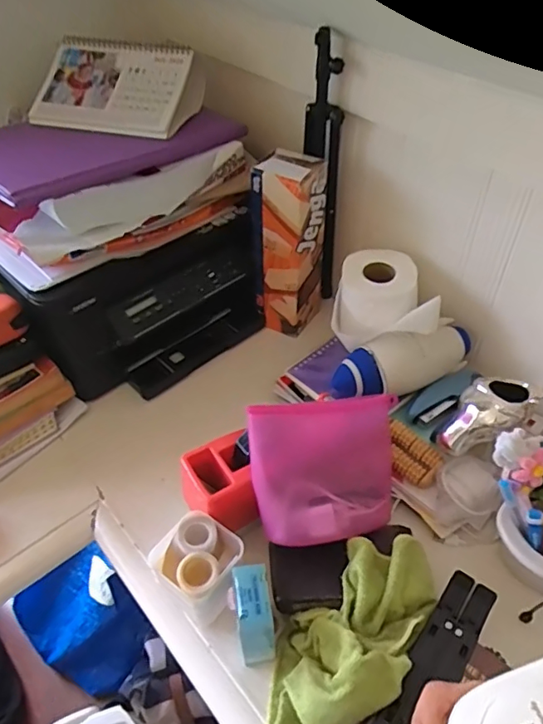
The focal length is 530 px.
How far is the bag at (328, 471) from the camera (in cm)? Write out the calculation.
Endpoints: (319, 400), (319, 544)
True size ≈ 16.1 cm
Size in pixels = 544 - 400 = 144 px
Depth = focal length × true size / size in pixels = 530 × 16.1 / 144 = 59.3 cm
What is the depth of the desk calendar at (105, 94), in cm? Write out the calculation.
Endpoints: (41, 85), (203, 98)
True size ≈ 24.2 cm
Size in pixels = √((203 - 41)² + (98 - 85)²) = 163 px
Depth = focal length × true size / size in pixels = 530 × 24.2 / 163 = 78.7 cm
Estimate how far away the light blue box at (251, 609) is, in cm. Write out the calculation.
Endpoints: (248, 564), (260, 664)
True size ≈ 9.8 cm
Size in pixels = √((260 - 248)² + (664 - 564)²) = 101 px
Depth = focal length × true size / size in pixels = 530 × 9.8 / 101 = 51.4 cm
